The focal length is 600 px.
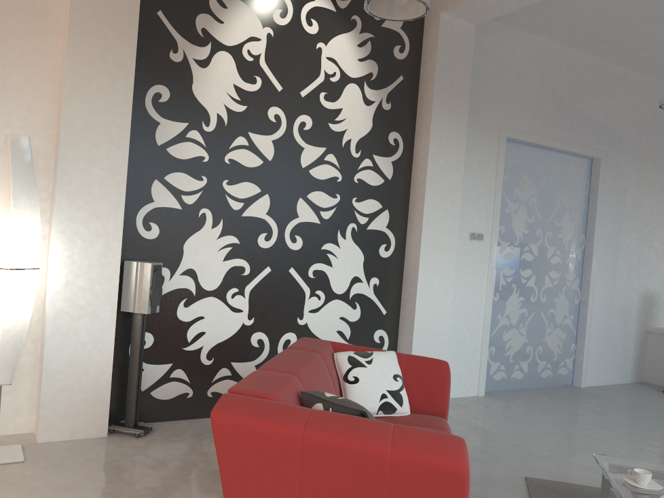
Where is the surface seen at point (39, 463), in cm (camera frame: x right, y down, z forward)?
(-160, 117, 326)

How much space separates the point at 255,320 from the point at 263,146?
1.30m

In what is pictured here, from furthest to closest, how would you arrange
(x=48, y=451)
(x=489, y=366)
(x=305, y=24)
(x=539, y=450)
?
1. (x=489, y=366)
2. (x=305, y=24)
3. (x=539, y=450)
4. (x=48, y=451)

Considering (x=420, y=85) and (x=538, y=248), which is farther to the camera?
(x=538, y=248)

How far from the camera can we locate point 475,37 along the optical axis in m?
5.47

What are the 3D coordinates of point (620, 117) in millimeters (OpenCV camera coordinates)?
(3151, -1436, 6627)

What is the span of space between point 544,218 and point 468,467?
4638 mm

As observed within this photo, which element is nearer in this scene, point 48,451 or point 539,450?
point 48,451

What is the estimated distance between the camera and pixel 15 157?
3.23 m

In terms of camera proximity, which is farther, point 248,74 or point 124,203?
point 248,74

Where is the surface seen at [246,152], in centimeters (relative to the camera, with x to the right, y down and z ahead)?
(-62, -70, 438)

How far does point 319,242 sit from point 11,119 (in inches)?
89.2

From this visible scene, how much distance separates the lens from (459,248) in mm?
5507

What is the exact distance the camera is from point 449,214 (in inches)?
203

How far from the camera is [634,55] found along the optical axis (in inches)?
244

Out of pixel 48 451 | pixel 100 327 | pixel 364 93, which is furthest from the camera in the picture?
pixel 364 93

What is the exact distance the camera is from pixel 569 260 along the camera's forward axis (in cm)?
645

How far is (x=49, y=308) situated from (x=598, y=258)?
5.47m

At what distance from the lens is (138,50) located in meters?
3.95

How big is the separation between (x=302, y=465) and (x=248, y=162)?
8.96 ft

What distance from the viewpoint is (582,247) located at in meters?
6.55

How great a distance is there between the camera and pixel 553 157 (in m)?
6.24

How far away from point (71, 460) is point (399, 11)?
322cm
